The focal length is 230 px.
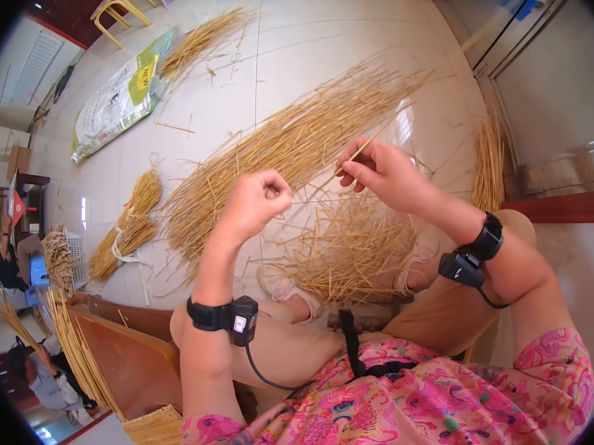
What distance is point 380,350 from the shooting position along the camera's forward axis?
33.9cm

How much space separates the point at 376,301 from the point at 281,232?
37.3 centimetres

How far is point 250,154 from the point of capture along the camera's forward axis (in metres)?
0.706

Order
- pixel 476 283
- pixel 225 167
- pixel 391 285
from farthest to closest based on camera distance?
pixel 225 167
pixel 391 285
pixel 476 283

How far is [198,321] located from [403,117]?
210.8 cm

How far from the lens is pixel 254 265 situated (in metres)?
0.738

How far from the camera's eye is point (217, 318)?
10.63 inches

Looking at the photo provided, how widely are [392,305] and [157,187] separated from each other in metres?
0.943

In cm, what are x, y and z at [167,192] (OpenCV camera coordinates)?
(-52.3, -11.6, 81.2)

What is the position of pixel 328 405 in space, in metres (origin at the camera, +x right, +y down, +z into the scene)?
(0.035, 0.231, 0.216)

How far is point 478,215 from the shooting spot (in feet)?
0.667

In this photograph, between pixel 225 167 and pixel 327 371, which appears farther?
pixel 225 167

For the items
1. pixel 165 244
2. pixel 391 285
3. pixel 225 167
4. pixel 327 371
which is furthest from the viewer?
pixel 165 244

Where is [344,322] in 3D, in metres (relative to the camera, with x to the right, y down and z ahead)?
(0.106, 0.230, 0.479)

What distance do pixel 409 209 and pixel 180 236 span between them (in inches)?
30.07

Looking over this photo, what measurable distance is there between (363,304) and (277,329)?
1.137ft

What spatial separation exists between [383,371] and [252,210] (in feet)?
1.029

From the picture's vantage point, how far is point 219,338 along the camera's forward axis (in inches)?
10.84

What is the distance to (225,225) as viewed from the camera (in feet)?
0.885

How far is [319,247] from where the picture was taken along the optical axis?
0.686 m

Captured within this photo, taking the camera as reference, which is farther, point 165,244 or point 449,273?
point 165,244

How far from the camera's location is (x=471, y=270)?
21.8cm

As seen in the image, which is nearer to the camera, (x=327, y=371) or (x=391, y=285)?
(x=327, y=371)
